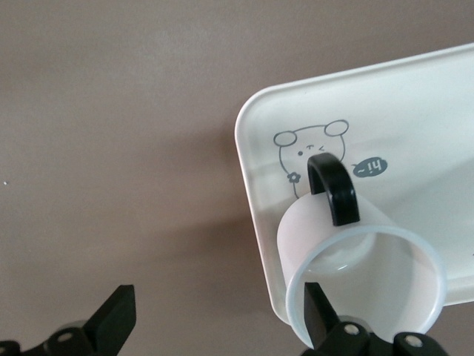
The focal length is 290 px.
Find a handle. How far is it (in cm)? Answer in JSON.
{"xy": [328, 174], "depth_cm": 17.0}
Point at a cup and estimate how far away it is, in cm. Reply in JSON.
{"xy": [381, 276], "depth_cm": 22.7}
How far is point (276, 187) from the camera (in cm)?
23.7
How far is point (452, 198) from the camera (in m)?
0.24
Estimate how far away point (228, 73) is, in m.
0.21
